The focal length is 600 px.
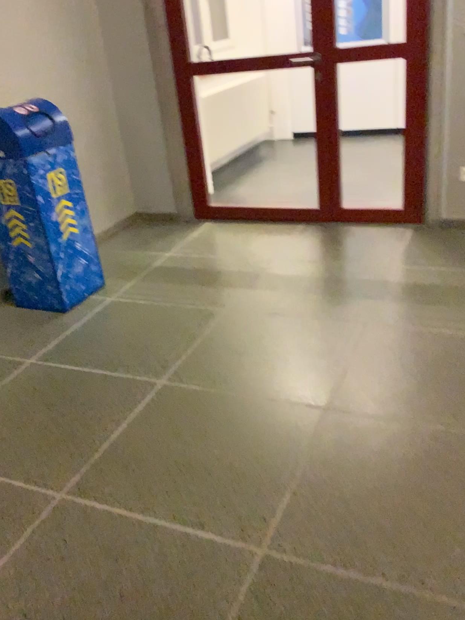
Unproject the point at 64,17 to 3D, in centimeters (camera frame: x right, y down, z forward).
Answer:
(-107, -187, 377)

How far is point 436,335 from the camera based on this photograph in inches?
106

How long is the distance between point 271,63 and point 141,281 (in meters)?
1.68

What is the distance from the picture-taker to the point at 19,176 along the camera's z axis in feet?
9.86

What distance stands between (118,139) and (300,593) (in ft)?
11.9

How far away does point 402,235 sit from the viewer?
379cm

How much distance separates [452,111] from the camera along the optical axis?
345 centimetres

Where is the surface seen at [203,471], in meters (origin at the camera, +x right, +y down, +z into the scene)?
(-0.10, 0.54, 2.05)

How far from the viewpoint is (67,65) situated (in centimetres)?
383

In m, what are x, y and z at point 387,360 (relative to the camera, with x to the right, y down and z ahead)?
(0.65, 0.21, 2.53)

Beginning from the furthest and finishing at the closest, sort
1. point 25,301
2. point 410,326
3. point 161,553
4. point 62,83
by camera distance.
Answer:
point 62,83, point 25,301, point 410,326, point 161,553

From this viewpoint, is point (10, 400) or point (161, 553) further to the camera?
point (10, 400)

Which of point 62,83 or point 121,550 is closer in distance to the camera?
point 121,550

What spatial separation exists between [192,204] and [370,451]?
275cm

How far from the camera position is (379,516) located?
179 centimetres

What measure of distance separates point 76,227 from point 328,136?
5.46ft

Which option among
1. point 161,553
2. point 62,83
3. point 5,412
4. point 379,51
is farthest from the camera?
point 62,83

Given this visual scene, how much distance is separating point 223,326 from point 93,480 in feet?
3.64

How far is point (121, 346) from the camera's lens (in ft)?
9.45

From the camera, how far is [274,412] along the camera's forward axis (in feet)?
7.55

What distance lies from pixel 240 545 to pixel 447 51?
2.86 meters

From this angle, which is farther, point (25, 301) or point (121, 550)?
point (25, 301)

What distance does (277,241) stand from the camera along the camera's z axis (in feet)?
13.2
